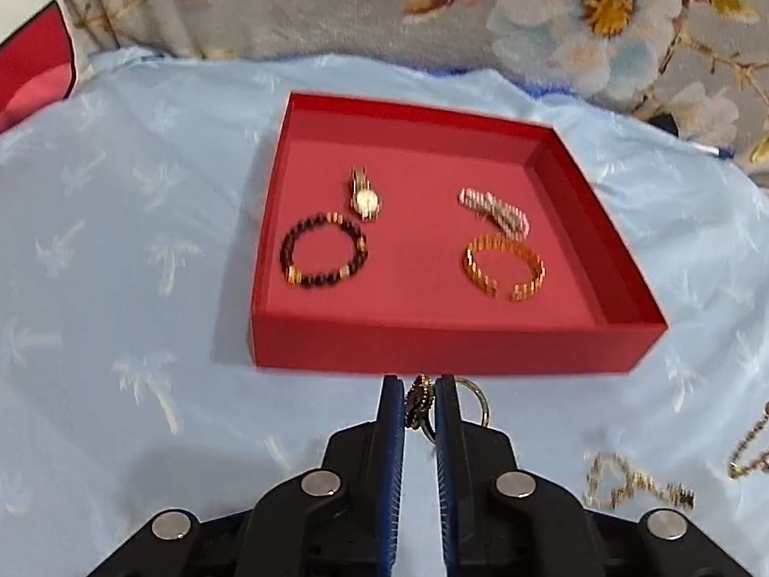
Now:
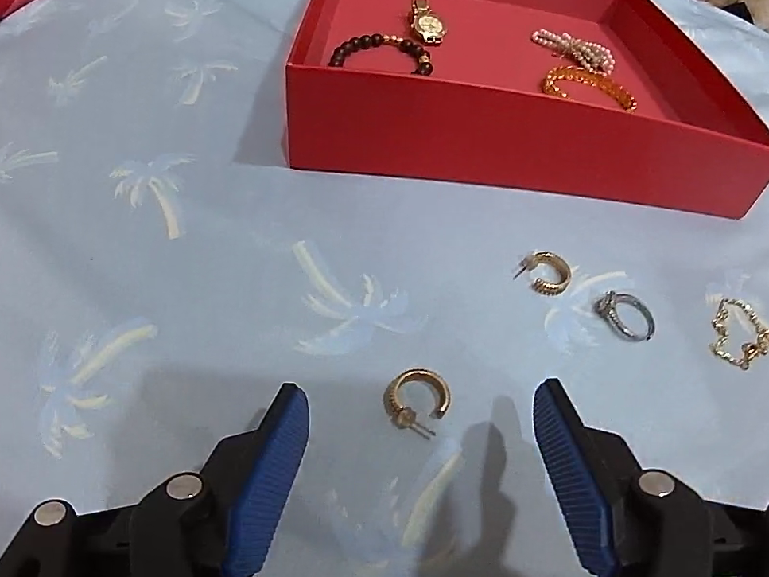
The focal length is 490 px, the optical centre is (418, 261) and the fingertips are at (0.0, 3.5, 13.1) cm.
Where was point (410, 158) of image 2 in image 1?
[347, 365]
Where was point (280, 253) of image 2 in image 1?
[257, 446]
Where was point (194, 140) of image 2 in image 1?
[176, 334]
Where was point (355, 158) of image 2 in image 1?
[305, 365]
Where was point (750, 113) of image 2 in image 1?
[642, 285]
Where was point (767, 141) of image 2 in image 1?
[652, 318]
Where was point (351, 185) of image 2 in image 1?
[303, 384]
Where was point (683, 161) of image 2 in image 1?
[576, 345]
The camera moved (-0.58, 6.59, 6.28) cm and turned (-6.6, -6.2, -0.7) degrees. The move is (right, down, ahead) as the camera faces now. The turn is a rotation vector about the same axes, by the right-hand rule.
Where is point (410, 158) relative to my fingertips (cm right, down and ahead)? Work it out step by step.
Match in image 1: (347, 365)
Lens distortion: small
Without the rotation = (347, 365) rotated by (6.6, 6.2, 0.7) degrees = (400, 306)
Disparity in y = 306 − 158 = 148 px
Pixels from centre = 306 − 261 = 45 px
Depth = (focal length × move down − pixels from centre × move ahead) / disparity = (490 × 6.59 − 45 × 6.28) / 148 = (3229.1 − 282.6) / 148 = 2946.5 / 148 = 19.9 cm
Right of the camera = (x − centre x) × depth / focal length = (410 − 418) × 19.9 / 490 = -0.3 cm
Down from the camera = (y − centre y) × depth / focal length = (158 − 261) × 19.9 / 490 = -4.2 cm
From the fingertips = (right, down, depth) − fingertips = (-0.3, -4.2, 19.9) − (0.0, 3.5, 13.1) = (-0.3, -7.7, 6.8) cm
Between the fingers? no
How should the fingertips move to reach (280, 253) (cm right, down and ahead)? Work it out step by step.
Match in image 1: (257, 446)
Lens distortion: too large to triangulate
Depth ≈ 16.8 cm
Right of the camera ≈ -4.9 cm
Down from the camera ≈ -0.3 cm
From the fingertips = (right, down, depth) − fingertips = (-4.9, -0.3, 16.8) − (0.0, 3.5, 13.1) = (-4.9, -3.8, 3.7) cm
Between the fingers? no
